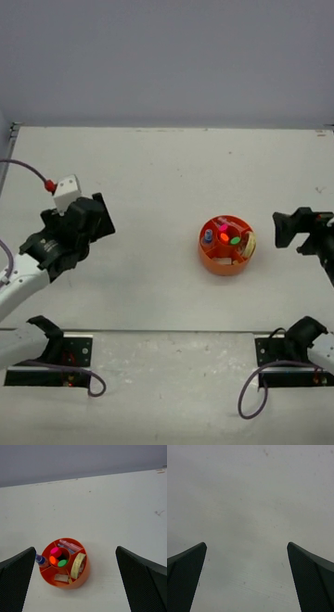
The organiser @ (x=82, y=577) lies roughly 26.2 cm from the fingertips.
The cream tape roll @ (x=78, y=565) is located 20.7 cm from the end effector's fingertips.
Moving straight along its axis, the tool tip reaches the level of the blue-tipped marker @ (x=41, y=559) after 9.6 cm.
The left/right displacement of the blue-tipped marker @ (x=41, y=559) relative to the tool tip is 9.6 cm to the left.
